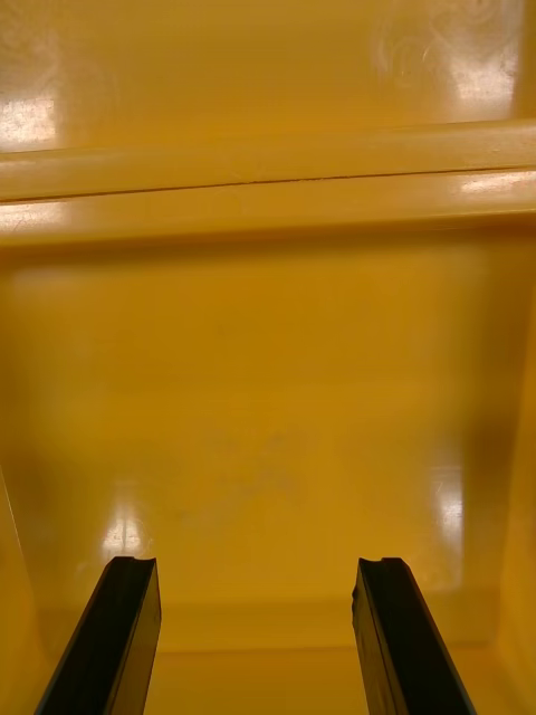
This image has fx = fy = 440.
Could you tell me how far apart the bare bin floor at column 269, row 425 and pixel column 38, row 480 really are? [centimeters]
14.1

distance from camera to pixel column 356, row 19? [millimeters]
193

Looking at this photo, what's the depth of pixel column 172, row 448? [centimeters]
25.2

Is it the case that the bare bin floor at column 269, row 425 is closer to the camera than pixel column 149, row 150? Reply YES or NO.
NO

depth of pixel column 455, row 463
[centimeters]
25.4

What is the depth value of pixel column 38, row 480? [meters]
0.259

